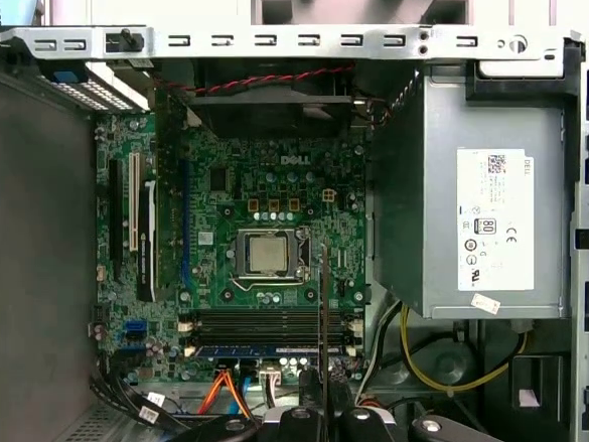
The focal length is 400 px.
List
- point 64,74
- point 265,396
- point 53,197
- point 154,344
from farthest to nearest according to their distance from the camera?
point 154,344 > point 265,396 > point 53,197 > point 64,74

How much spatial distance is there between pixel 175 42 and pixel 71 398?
29.0cm

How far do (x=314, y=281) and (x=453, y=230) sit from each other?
0.540ft

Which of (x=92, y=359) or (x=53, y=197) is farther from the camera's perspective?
(x=92, y=359)

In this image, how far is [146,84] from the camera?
0.918 feet

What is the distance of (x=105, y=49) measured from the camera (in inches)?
8.07

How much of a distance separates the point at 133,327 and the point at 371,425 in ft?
0.98

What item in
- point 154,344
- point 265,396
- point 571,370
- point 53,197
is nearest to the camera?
point 571,370

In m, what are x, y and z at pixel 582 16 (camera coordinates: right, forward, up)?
(0.268, 0.370, 0.190)

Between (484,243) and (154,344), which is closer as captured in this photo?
(484,243)

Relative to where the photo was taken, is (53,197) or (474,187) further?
(53,197)

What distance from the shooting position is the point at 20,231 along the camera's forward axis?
26.7cm

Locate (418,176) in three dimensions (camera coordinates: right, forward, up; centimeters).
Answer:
(7.1, 22.8, 2.5)

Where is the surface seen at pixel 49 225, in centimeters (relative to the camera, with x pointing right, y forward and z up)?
(-18.4, 29.9, -0.3)

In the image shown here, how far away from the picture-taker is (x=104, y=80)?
0.921ft

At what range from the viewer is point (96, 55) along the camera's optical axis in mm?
205

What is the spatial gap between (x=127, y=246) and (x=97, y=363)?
0.11m

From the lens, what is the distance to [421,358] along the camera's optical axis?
367 millimetres

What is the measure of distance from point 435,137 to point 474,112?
2.6cm

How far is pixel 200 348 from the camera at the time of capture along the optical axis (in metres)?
0.35

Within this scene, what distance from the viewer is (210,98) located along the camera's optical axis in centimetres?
21.8

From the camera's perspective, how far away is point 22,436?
0.27 m

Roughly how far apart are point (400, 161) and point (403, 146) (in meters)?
0.01
